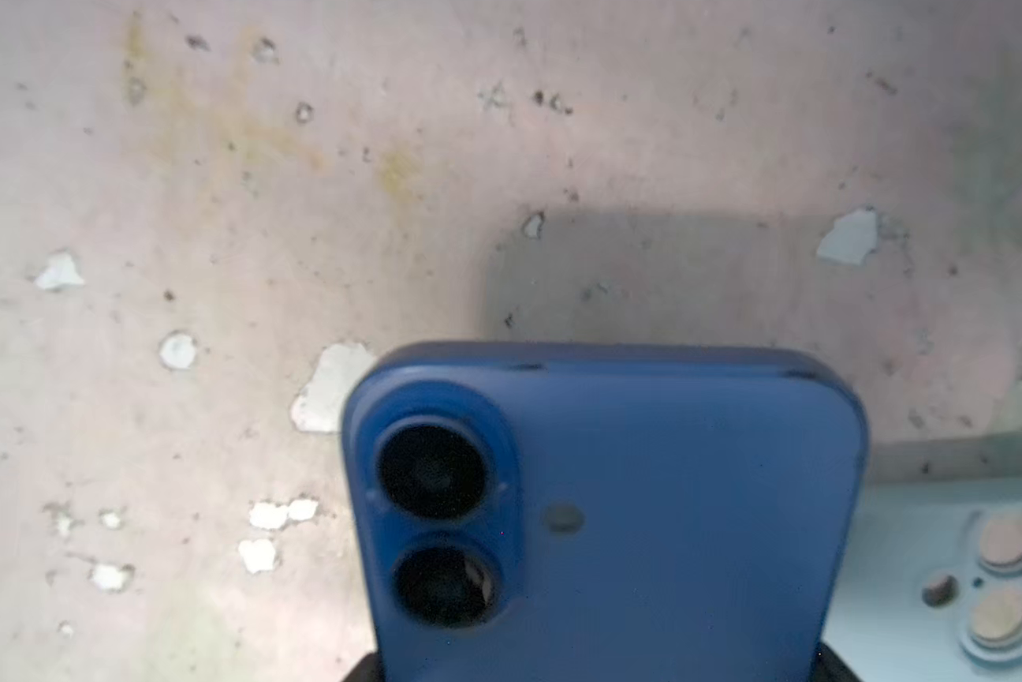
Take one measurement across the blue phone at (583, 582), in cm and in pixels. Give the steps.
Real span ≈ 6.2 cm
Opposite edges: (367, 582), (832, 582)
Span in the image = 832 − 367 = 465 px
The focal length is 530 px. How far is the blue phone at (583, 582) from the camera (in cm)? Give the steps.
Depth = focal length × real span / span in the image = 530 × 6.2 / 465 = 7.1 cm
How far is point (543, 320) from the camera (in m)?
0.103
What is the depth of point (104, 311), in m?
0.098
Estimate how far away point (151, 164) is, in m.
0.093
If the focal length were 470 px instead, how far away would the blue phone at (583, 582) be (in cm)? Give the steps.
Depth = focal length × real span / span in the image = 470 × 6.2 / 465 = 6.3 cm
